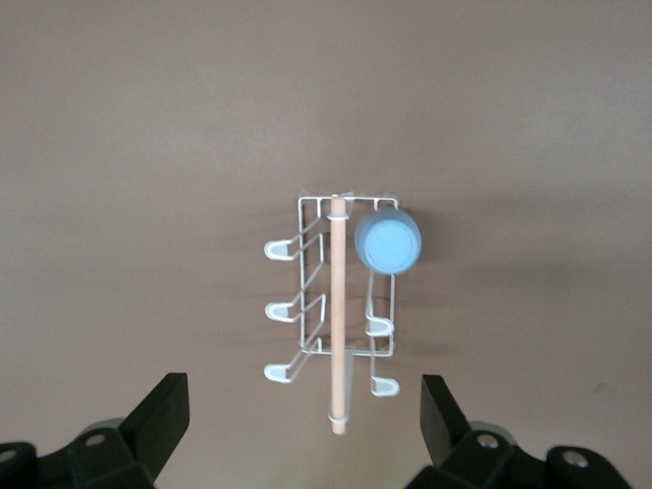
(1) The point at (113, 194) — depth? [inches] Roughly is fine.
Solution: Approx. 22in.
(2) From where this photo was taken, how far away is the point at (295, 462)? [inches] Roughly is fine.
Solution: Approx. 25in.
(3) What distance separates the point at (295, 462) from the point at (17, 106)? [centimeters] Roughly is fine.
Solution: Approx. 68cm.
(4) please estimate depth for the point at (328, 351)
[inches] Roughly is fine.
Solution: Approx. 23in.
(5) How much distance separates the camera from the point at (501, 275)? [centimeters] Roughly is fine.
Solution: Approx. 54cm.
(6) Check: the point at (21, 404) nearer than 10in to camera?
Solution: No.
